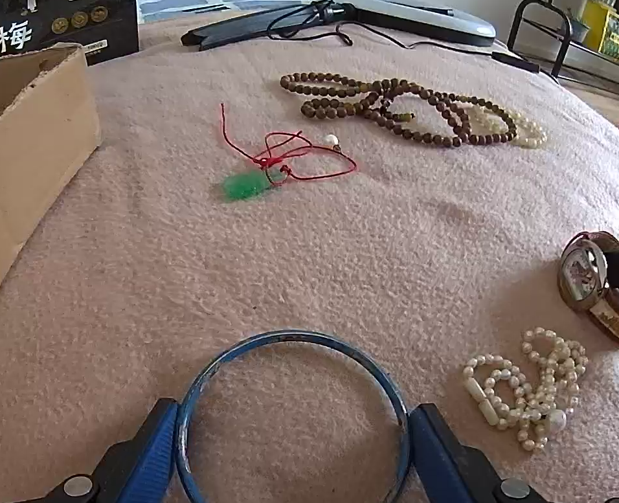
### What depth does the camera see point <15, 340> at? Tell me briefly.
The camera is 11.6 centimeters from point <15, 340>.

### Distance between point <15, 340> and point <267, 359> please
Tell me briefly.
Straight line: 9.6 centimeters.

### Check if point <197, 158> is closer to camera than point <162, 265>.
Nope

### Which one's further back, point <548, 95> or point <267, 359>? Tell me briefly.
Point <548, 95>, it's more distant.

